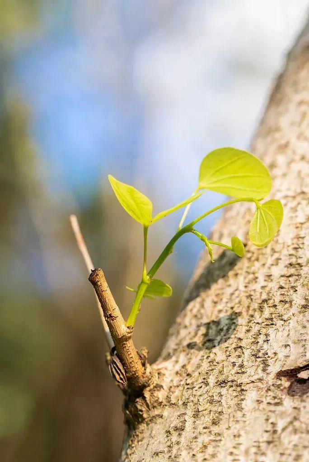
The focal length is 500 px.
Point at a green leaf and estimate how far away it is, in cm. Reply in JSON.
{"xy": [235, 174], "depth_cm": 19.6}
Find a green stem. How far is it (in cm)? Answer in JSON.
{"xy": [169, 251], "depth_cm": 20.7}
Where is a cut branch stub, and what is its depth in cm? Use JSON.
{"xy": [119, 333], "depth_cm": 19.9}
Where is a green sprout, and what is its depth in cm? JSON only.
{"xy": [216, 179], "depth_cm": 19.9}
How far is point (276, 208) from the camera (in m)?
0.208
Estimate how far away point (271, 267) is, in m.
0.245
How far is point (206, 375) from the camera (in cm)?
21.1
